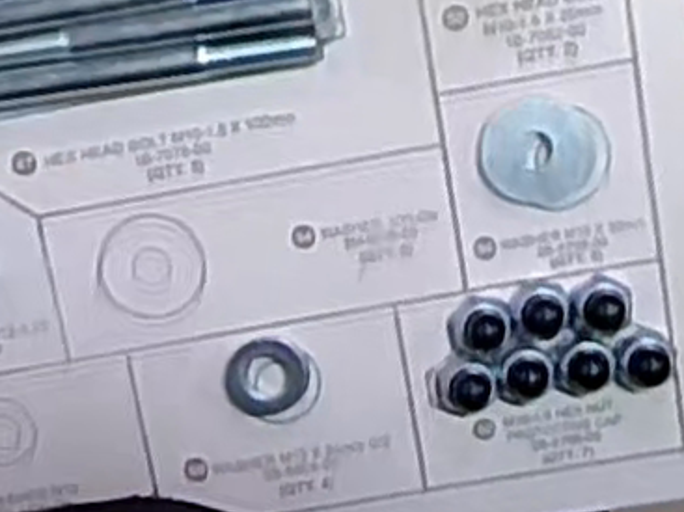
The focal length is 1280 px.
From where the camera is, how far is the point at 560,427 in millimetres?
381

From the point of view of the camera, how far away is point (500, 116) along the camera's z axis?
367 mm

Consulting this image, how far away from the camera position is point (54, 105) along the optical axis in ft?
1.189

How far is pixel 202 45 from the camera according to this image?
1.169 ft

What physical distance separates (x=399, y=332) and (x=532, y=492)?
64 millimetres

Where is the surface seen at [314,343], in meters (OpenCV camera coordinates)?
(-0.008, 0.026, 0.377)

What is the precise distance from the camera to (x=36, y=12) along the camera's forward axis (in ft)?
1.151

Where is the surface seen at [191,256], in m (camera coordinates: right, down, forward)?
(-0.044, 0.000, 0.372)

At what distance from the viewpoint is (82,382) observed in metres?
0.376

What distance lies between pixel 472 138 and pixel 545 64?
0.094 ft

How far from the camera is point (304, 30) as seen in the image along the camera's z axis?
0.357m

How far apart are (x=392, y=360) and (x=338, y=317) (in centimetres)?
2.0

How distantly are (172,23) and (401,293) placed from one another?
0.329 feet

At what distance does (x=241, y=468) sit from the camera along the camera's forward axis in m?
0.382

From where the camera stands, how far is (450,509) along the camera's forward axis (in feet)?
1.267

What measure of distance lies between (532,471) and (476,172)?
92 millimetres

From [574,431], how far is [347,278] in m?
0.082

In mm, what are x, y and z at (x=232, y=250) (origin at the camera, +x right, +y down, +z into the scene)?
(-32, -2, 372)
